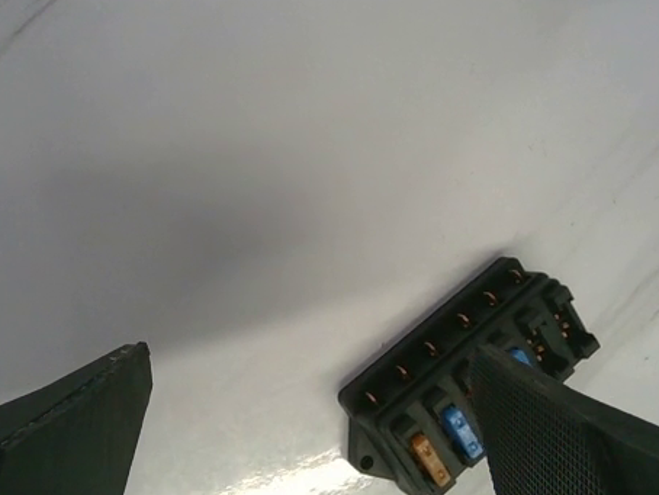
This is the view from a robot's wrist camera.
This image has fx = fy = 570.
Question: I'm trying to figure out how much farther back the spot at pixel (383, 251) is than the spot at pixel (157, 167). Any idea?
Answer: approx. 3.1 centimeters

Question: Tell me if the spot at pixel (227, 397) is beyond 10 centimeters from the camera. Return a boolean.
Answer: true

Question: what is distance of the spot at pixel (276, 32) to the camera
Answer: approx. 21.1 centimeters

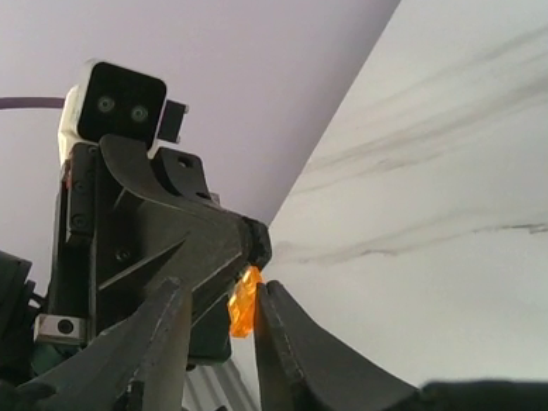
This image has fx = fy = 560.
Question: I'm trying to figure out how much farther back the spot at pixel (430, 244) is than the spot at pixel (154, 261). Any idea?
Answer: approx. 28.3 centimeters

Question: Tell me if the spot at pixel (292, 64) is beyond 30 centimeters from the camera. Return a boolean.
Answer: true

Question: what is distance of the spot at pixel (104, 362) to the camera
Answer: approx. 8.4 centimeters

